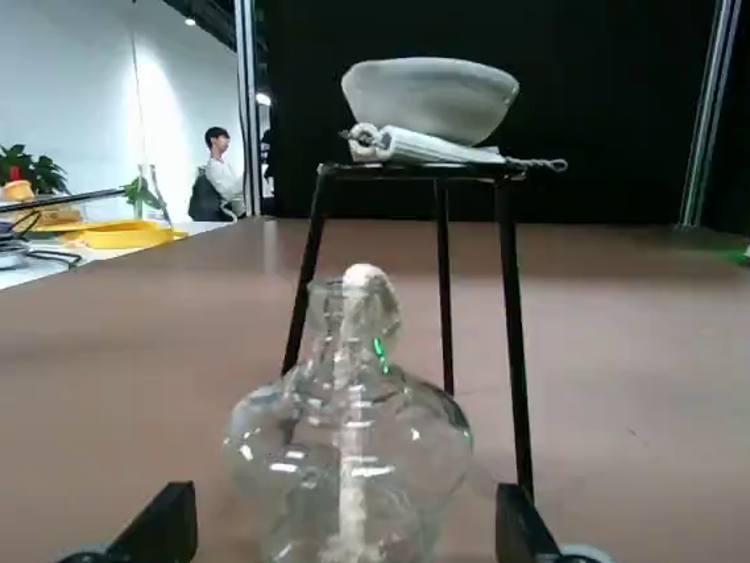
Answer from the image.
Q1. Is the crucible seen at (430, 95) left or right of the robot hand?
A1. right

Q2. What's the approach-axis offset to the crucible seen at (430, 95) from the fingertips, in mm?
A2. 28 millimeters

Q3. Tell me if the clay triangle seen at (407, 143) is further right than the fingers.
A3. yes

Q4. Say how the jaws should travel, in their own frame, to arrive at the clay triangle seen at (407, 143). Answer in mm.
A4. 18 millimeters to the right / 107 millimeters up / 25 millimeters forward

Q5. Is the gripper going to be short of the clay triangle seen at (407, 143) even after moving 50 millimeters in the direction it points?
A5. no

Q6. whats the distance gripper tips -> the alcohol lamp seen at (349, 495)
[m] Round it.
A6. 0.02 meters

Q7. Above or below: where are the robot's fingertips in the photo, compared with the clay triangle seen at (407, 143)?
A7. below

